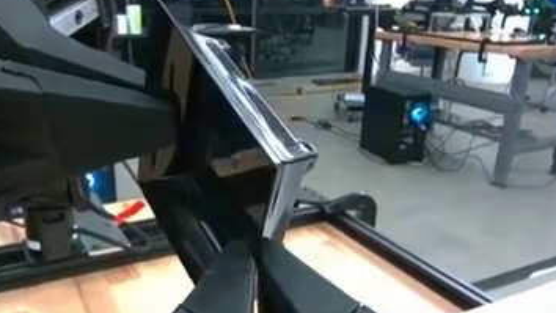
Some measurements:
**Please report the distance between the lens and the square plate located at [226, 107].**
4.5 in.

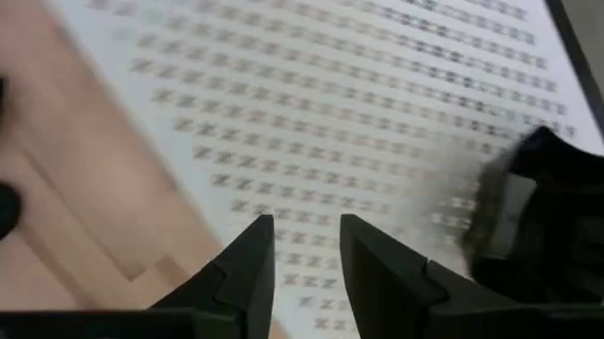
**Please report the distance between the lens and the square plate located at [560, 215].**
8.2 in.

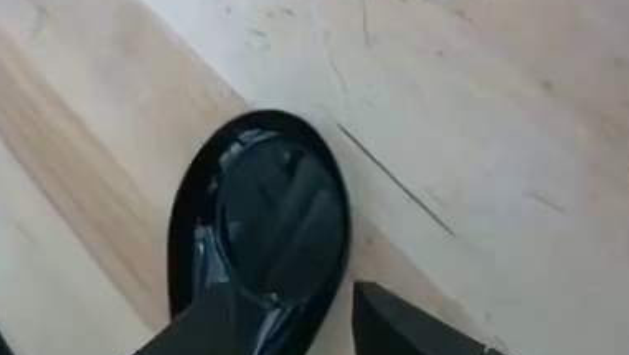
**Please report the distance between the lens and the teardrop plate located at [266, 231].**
5.0 in.

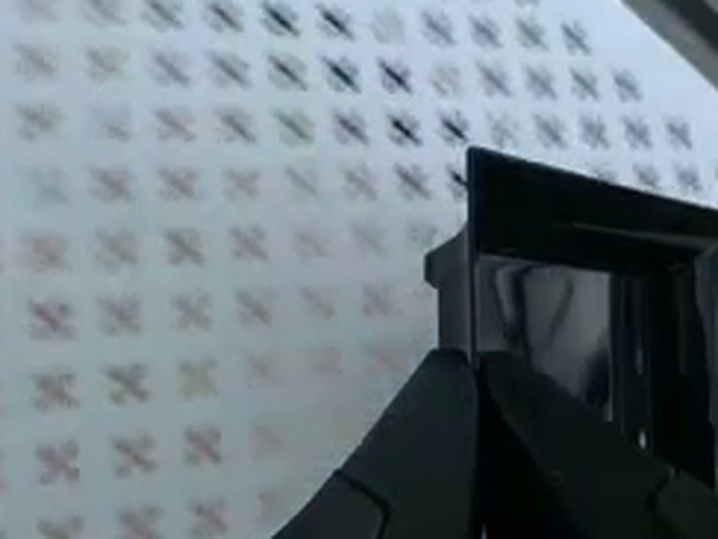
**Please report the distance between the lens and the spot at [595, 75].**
8.2 in.

